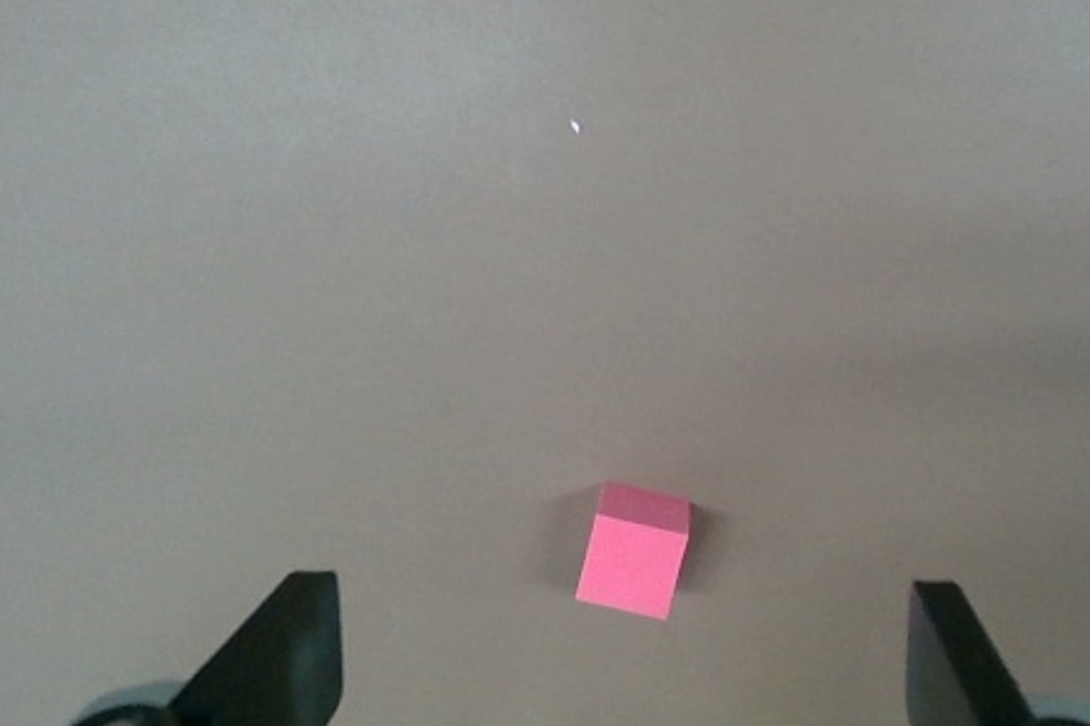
To grasp the light pink block @ (642,527), the gripper must open about six centimetres.
From the viewpoint of this photo, the light pink block @ (642,527) is sixty-one centimetres away.
